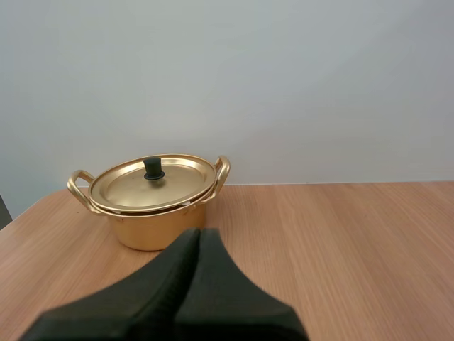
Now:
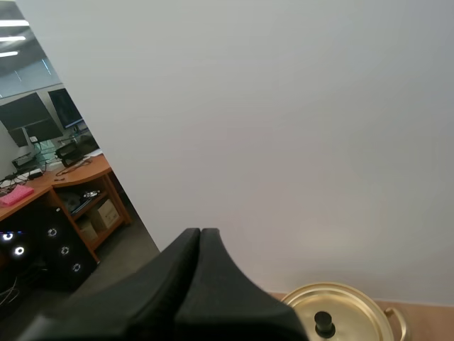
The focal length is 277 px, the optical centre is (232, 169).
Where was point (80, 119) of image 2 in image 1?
out of view
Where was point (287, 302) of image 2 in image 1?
[120, 165]
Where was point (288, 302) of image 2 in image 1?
[121, 165]
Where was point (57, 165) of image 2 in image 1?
out of view
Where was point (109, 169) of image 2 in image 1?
out of view
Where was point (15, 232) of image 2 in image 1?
out of view
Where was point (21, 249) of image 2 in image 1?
out of view
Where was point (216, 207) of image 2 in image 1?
[50, 63]
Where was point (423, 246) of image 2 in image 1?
[253, 116]
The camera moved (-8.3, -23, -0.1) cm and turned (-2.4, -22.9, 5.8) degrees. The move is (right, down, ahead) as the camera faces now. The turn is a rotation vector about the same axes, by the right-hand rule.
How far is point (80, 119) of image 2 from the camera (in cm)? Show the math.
In image 1: out of view, so can't triangulate
Estimated depth ~ 282.4 cm
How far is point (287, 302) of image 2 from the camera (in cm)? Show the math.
In image 1: (120, 165)
Lens distortion: small
Corrected for the turn = (120, 165) rotated by (2.4, 22.9, -5.8) degrees = (236, 159)
Parallax in y = 159 - 302 = -143 px
Pixels from centre = 159 - 169 = -10 px
Depth = (focal length * move down - pixels from centre * move ahead) / parallax = (277 * (-23) - (-10) * (-0.1)) / (-143) = (-6371 - 1) / (-143) = -6372 / (-143) = 44.6 cm
